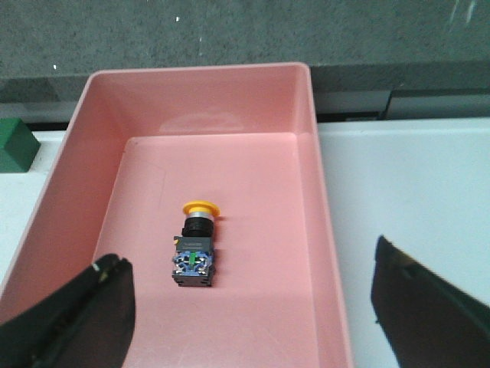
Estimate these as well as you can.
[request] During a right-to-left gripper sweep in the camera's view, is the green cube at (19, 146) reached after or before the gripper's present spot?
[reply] after
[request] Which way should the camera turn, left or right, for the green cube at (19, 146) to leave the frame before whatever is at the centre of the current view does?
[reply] right
